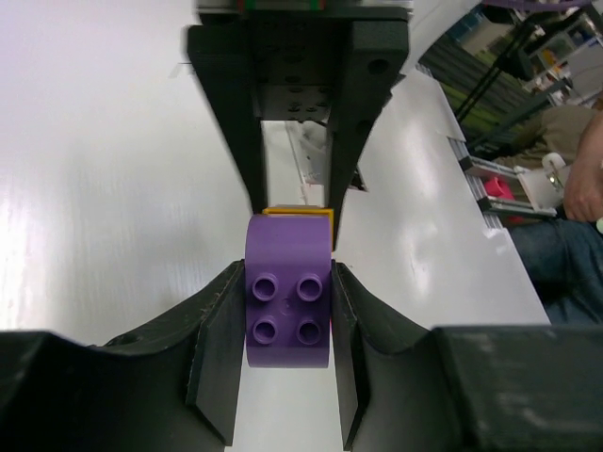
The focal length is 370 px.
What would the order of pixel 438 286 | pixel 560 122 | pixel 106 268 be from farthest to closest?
pixel 560 122 > pixel 438 286 > pixel 106 268

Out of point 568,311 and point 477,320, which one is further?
point 568,311

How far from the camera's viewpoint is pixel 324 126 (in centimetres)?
52.4

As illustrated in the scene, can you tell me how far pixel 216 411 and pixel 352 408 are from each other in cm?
3.5

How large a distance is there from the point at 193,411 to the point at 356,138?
13.0cm

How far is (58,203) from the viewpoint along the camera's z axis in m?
0.305

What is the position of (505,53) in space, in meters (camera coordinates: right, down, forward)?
(1.476, -1.276, 2.691)

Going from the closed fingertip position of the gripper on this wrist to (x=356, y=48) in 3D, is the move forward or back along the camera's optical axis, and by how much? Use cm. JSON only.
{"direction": "back", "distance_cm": 2.1}

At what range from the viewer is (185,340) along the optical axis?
0.072 meters

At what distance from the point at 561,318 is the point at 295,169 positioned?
83.3 cm

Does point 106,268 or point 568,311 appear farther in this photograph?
point 568,311

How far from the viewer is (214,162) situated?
0.424 metres

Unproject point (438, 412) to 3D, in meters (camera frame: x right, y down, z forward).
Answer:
(0.015, 0.021, 0.041)

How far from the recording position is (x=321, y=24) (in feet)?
0.432

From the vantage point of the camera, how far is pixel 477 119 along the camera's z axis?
139.01 inches

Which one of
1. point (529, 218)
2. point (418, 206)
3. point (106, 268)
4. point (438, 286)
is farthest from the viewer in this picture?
point (529, 218)

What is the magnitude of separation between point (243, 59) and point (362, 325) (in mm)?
100

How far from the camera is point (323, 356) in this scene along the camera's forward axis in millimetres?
138

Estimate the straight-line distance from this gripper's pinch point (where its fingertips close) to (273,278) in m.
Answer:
0.017

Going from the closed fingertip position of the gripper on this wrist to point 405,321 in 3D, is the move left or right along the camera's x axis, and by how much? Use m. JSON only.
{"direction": "right", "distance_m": 0.030}

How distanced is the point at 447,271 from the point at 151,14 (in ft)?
1.892

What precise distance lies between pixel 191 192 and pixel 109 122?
0.340ft

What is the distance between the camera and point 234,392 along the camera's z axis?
0.119 m

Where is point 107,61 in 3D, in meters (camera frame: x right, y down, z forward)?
(-0.213, -0.178, 0.395)

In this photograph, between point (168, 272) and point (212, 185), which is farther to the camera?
point (212, 185)

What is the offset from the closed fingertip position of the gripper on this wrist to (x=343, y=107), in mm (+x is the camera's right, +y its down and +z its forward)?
(23, -68, 6)

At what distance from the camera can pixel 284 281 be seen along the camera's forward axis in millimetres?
135
